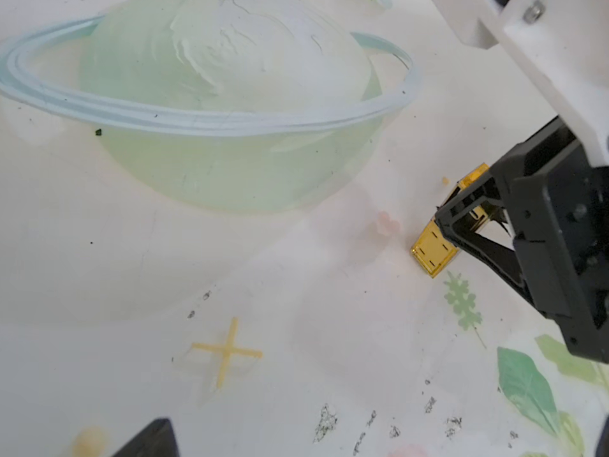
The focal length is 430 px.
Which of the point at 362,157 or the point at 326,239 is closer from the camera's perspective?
the point at 326,239

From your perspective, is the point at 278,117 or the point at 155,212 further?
the point at 278,117

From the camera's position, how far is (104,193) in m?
0.260

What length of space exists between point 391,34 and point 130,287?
271 mm

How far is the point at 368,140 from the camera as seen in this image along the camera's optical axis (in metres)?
0.305

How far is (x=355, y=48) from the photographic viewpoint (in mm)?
343

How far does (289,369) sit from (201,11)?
0.247 meters

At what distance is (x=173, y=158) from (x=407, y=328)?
167 mm

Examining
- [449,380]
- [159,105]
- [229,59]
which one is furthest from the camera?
[229,59]

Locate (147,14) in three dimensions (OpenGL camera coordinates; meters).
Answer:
(-0.105, 0.140, -0.320)

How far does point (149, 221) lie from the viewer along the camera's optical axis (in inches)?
10.12

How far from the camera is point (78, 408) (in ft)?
0.711

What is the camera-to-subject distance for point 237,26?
0.330 meters

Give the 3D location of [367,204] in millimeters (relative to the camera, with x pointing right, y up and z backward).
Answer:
(43, 15, -282)

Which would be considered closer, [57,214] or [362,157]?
[57,214]

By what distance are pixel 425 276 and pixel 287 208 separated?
0.095 metres

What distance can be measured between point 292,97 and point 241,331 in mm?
156

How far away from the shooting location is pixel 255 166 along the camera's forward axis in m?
0.281

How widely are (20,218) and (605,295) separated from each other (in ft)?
0.873

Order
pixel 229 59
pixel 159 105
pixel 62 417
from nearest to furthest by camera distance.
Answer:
1. pixel 62 417
2. pixel 159 105
3. pixel 229 59

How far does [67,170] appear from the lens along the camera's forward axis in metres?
0.263

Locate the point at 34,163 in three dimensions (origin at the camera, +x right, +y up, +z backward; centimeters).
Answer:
(-13.9, 3.3, -26.2)

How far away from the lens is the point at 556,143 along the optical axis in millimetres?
140
